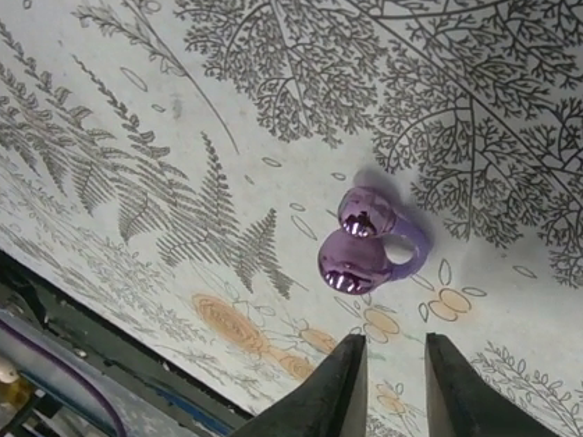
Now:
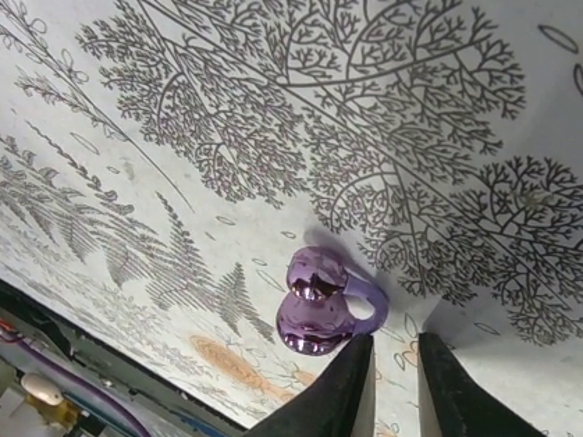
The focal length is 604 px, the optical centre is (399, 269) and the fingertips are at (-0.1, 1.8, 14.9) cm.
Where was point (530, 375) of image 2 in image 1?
[558, 320]
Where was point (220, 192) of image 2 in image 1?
[274, 131]
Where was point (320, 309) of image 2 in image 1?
[364, 249]
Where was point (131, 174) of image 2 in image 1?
[178, 112]
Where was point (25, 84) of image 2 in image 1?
[84, 13]
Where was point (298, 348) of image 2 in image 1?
[336, 286]
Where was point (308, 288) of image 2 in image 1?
[358, 224]
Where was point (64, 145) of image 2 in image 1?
[109, 81]
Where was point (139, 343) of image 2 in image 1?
[130, 306]
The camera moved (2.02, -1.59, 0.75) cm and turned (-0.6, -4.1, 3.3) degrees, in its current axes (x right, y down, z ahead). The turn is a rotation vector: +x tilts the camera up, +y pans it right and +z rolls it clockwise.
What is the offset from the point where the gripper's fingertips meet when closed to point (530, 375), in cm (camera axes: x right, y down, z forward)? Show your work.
Same point in image 1: (558, 320)
Lens distortion: small
Without the rotation = (558, 320) rotated by (0.6, 4.1, -3.3) degrees = (608, 304)
Shift in x = 608 − 530 = 78 px
Pixels from centre = 608 − 399 = 209 px
Depth = (focal length × move right − pixels from centre × move ahead) / shift = (604 × 2.02 − 209 × 0.75) / 78 = (1220.08 − 156.75) / 78 = 1063.33 / 78 = 13.6 cm
Right of the camera = (x − centre x) × depth / focal length = (530 − 399) × 13.6 / 604 = 2.9 cm
Down from the camera = (y − centre y) × depth / focal length = (375 − 269) × 13.6 / 604 = 2.4 cm
Offset = (right, down, depth) − fingertips = (2.9, 2.4, 13.6) − (-0.1, 1.8, 14.9) = (3.0, 0.6, -1.3) cm
Is that point where the fingertips would close? maybe
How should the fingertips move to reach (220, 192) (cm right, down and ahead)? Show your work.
Same point in image 1: (274, 131)
Lens distortion: small
Without the rotation = (274, 131) rotated by (0.6, 4.1, -3.3) degrees = (310, 132)
Shift in x = 310 − 220 = 90 px
Pixels from centre = 310 − 399 = -89 px
Depth = (focal length × move right − pixels from centre × move ahead) / shift = (604 × 2.02 − (-89) × 0.75) / 90 = (1220.08 − (-66.75)) / 90 = 1286.83 / 90 = 14.3 cm
Right of the camera = (x − centre x) × depth / focal length = (220 − 399) × 14.3 / 604 = -4.2 cm
Down from the camera = (y − centre y) × depth / focal length = (192 − 269) × 14.3 / 604 = -1.8 cm
Offset = (right, down, depth) − fingertips = (-4.2, -1.8, 14.3) − (-0.1, 1.8, 14.9) = (-4.1, -3.6, -0.6) cm
Is that point where the fingertips would close? no
